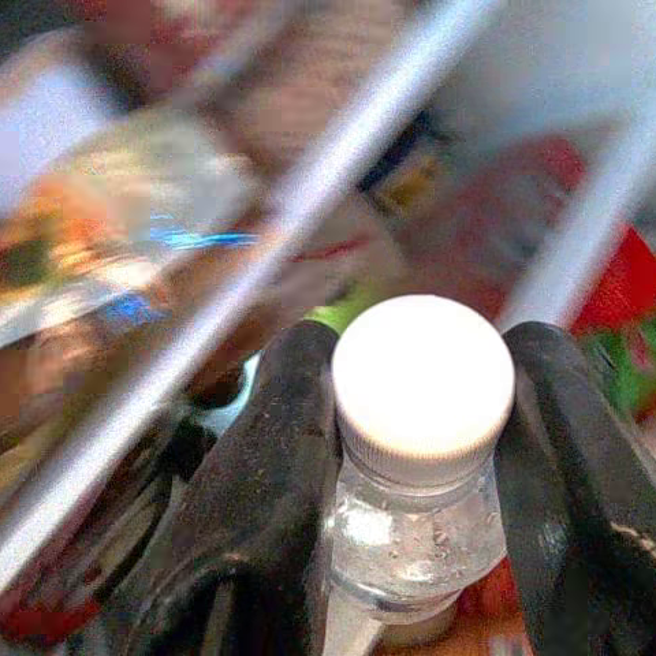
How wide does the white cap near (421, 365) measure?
2.6 cm.

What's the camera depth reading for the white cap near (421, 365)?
8.2 cm.

